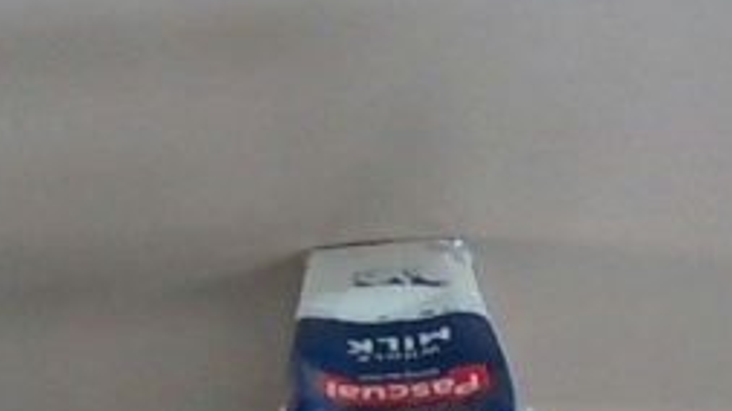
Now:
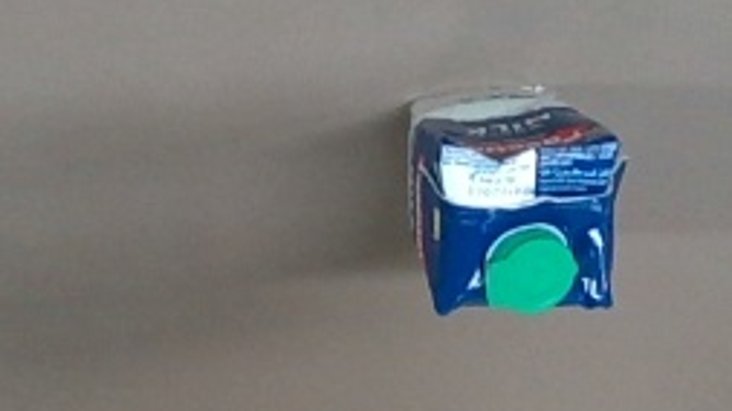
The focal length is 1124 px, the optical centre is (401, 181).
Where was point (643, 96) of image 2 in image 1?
[575, 256]
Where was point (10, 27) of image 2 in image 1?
out of view
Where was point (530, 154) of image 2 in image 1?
out of view
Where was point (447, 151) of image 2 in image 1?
out of view
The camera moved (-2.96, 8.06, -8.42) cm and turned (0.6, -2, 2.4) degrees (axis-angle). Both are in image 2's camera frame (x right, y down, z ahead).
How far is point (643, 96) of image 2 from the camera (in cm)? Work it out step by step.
In image 1: (575, 256)
Lens distortion: small
With the camera's turn undone = (575, 256) rotated by (-0.6, 2, -2.4) degrees = (619, 260)
Parallax in y = 260 - 96 = 164 px
Pixels from centre = 260 - 181 = 79 px
Depth = (focal length * move down - pixels from centre * move ahead) / parallax = (1124 * 8.06 - 79 * (-8.42)) / 164 = (9059.44 - (-665.18)) / 164 = 9724.62 / 164 = 59.3 cm
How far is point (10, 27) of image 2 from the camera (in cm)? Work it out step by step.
In image 1: out of view, so can't triangulate
Depth by eye: about 59.0 cm
